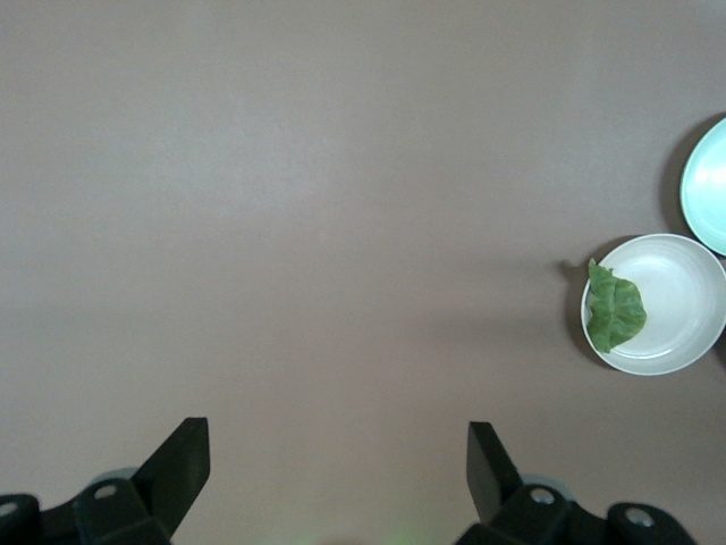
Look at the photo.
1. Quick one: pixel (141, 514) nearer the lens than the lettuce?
yes
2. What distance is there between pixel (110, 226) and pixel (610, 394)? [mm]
It comes to 776 mm.
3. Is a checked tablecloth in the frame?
no
